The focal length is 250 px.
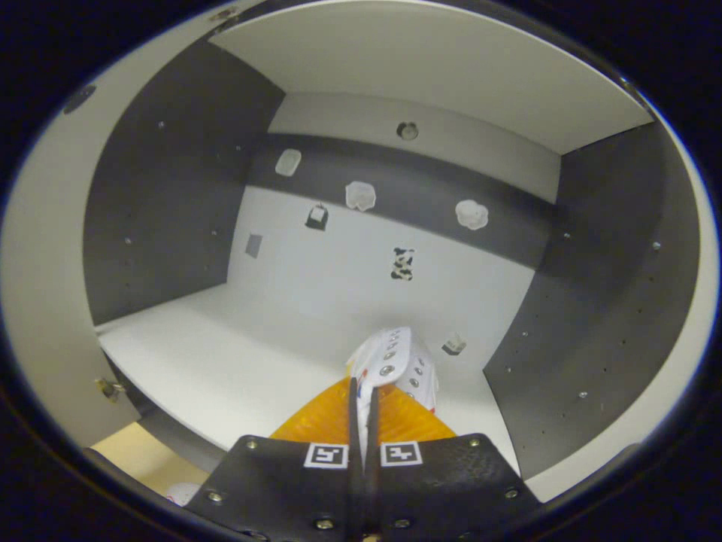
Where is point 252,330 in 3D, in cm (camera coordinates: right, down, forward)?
(-15.0, 9.2, 30.0)

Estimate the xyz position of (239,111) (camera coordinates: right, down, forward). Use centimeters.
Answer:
(-18.0, -27.1, 24.8)

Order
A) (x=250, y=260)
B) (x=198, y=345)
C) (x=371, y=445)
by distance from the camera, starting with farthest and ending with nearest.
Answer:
(x=250, y=260) → (x=198, y=345) → (x=371, y=445)

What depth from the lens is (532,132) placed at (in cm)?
24.4

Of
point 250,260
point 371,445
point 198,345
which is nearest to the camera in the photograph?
point 371,445

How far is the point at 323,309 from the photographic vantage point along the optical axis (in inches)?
14.85

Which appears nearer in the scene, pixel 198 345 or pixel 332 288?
pixel 198 345

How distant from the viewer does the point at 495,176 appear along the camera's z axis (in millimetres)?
288

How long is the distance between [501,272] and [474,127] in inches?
10.09

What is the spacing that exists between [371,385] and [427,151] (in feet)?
1.11

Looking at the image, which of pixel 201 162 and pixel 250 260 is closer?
pixel 201 162

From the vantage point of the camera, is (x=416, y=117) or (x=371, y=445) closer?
(x=371, y=445)

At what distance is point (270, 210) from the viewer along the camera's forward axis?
36.3cm

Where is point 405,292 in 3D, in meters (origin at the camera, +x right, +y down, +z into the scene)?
(0.065, 0.035, 0.345)

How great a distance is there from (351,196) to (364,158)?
70 mm

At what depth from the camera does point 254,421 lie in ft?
0.50

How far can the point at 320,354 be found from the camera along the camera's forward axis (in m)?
0.30

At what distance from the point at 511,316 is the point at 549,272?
102 mm

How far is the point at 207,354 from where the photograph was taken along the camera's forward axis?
215 millimetres

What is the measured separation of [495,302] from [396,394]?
27.3cm

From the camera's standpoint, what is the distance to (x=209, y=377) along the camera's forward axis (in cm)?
18.3

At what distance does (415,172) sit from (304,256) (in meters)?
0.22

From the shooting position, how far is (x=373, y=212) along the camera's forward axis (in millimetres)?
334
